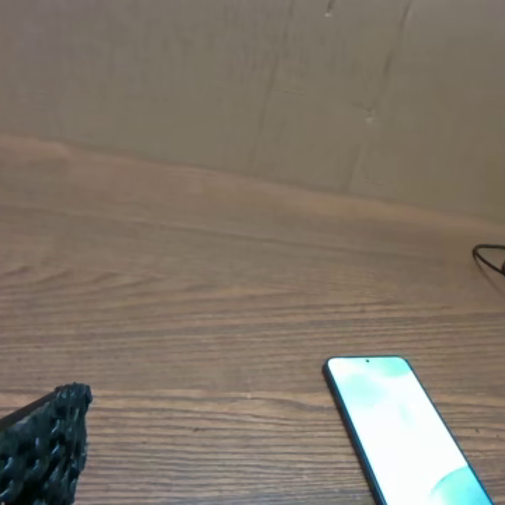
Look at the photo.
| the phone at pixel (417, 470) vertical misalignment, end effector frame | down by 18.0 cm |
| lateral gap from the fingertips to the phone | right by 7.0 cm |
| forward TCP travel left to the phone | 12.9 cm |
